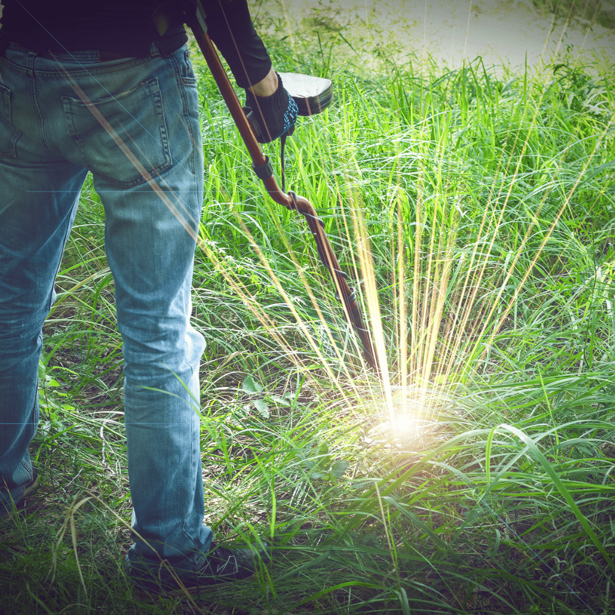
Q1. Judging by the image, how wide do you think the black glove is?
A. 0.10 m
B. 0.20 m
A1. A

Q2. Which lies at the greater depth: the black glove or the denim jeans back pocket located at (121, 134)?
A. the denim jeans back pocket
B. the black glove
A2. B

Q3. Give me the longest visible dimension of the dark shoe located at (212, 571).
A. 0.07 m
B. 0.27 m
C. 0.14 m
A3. B

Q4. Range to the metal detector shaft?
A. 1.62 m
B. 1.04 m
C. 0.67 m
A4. A

